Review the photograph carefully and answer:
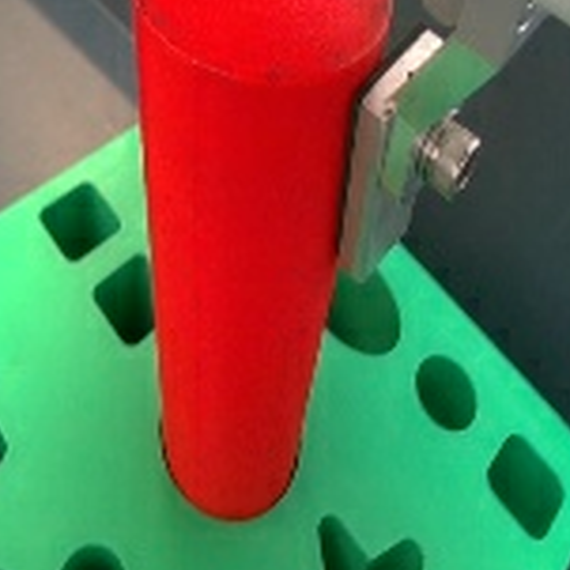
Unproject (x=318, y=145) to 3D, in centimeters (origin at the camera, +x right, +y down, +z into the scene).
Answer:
(0.6, -2.0, 11.3)

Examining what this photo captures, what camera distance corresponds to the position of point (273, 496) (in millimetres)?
204

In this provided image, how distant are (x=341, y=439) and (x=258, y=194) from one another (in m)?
0.130

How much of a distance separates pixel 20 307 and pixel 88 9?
8.73 inches

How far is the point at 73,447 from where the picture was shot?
20.5 cm

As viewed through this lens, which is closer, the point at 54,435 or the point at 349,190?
the point at 349,190

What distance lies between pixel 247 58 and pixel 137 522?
0.138 meters

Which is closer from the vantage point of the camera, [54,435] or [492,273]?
[54,435]

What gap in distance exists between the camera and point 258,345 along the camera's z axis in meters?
0.145

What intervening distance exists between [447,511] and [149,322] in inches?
5.66

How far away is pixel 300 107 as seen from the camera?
0.105m

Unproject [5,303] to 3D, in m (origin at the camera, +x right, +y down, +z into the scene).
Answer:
(-0.109, 0.006, 0.224)

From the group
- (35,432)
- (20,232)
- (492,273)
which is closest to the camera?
(35,432)

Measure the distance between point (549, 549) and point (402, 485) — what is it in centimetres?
5.8

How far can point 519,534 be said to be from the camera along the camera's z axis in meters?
0.227

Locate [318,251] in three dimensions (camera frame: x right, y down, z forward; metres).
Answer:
(0.008, -0.006, 0.133)

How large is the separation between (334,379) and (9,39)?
0.271 m

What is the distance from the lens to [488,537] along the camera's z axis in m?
0.224

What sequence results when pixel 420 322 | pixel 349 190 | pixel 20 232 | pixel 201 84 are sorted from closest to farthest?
pixel 201 84
pixel 349 190
pixel 20 232
pixel 420 322

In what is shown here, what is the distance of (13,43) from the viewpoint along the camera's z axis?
360 mm

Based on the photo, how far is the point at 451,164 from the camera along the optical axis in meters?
0.109

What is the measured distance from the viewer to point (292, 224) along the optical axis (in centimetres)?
12.3
